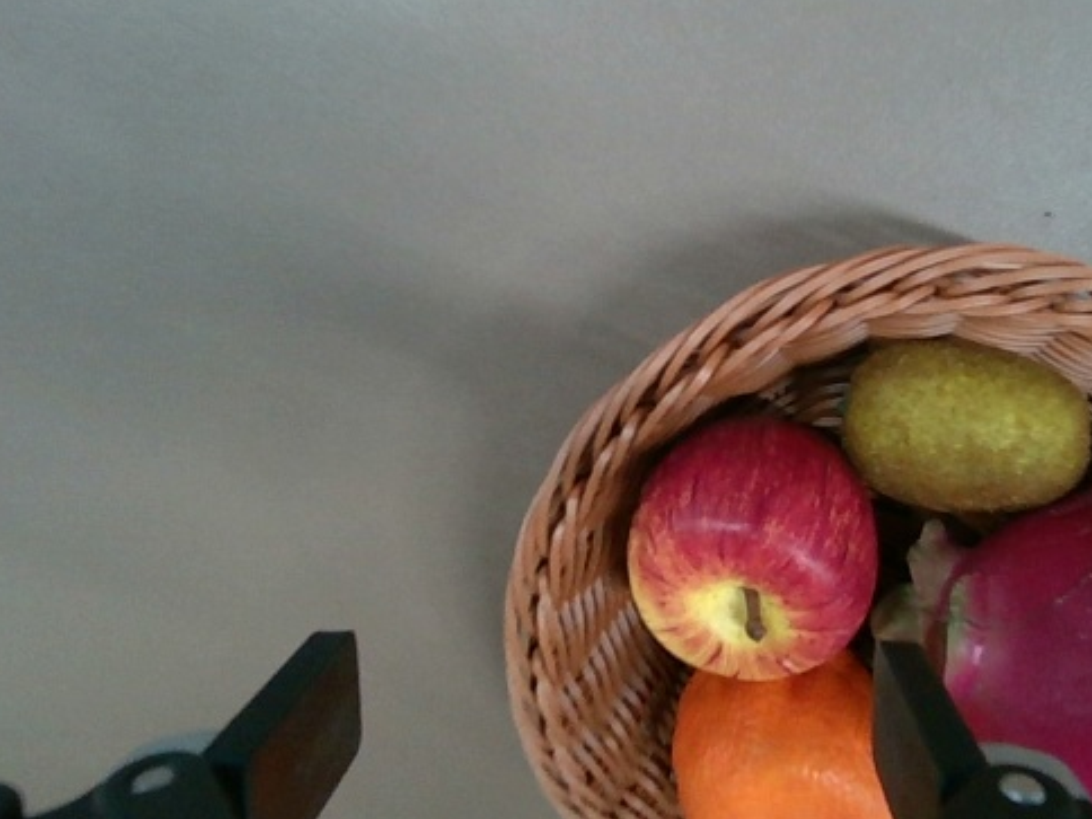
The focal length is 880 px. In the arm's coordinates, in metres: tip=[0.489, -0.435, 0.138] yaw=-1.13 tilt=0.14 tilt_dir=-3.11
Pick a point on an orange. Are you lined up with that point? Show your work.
Orange: pixel (784, 802)
Going straight down, the gripper lands at: (647, 540)
Error right in the picture ≈ 0.036 m
Error up in the picture ≈ -0.078 m
Picture right, in the arm's axes = (cos(yaw), sin(yaw)) = (cos(-1.13), sin(-1.13)) = (0.427, -0.904)
Picture up, in the arm's axes = (-sin(yaw), cos(yaw)) = (0.904, 0.427)
Move = error right * picture right + error up * picture up = 0.036 * (0.427, -0.904) + (-0.078) * (0.904, 0.427) = (-0.055, -0.066) m
New position = tip + move = (0.489, -0.435) + (-0.055, -0.066) = (0.434, -0.501) m
Length of the move = sqrt((-0.055)^2 + (-0.066)^2) = 0.086 m
Lined up (within 0.02 m)? 0.086 >= 0.02, so no
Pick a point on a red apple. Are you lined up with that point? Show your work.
Red apple: pixel (752, 529)
Going straight down, the gripper lands at: (647, 540)
Error right in the picture ≈ 0.027 m
Error up in the picture ≈ 0.007 m
Picture right, in the arm's axes = (cos(yaw), sin(yaw)) = (cos(-1.13), sin(-1.13)) = (0.427, -0.904)
Picture up, in the arm's axes = (-sin(yaw), cos(yaw)) = (0.904, 0.427)
Move = error right * picture right + error up * picture up = 0.027 * (0.427, -0.904) + 0.007 * (0.904, 0.427) = (0.018, -0.021) m
New position = tip + move = (0.489, -0.435) + (0.018, -0.021) = (0.507, -0.456) m
Length of the move = sqrt(0.018^2 + (-0.021)^2) = 0.028 m
Lined up (within 0.02 m)? 0.028 >= 0.02, so no
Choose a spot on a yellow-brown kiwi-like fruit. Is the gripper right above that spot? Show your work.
Yellow-brown kiwi-like fruit: pixel (953, 427)
Going straight down, the gripper lands at: (647, 540)
Error right in the picture ≈ 0.080 m
Error up in the picture ≈ 0.029 m
Picture right, in the arm's axes = (cos(yaw), sin(yaw)) = (cos(-1.13), sin(-1.13)) = (0.427, -0.904)
Picture up, in the arm's axes = (-sin(yaw), cos(yaw)) = (0.904, 0.427)
Move = error right * picture right + error up * picture up = 0.080 * (0.427, -0.904) + 0.029 * (0.904, 0.427) = (0.060, -0.060) m
New position = tip + move = (0.489, -0.435) + (0.060, -0.060) = (0.549, -0.495) m
Length of the move = sqrt(0.060^2 + (-0.060)^2) = 0.085 m
Lined up (within 0.02 m)? 0.085 >= 0.02, so no
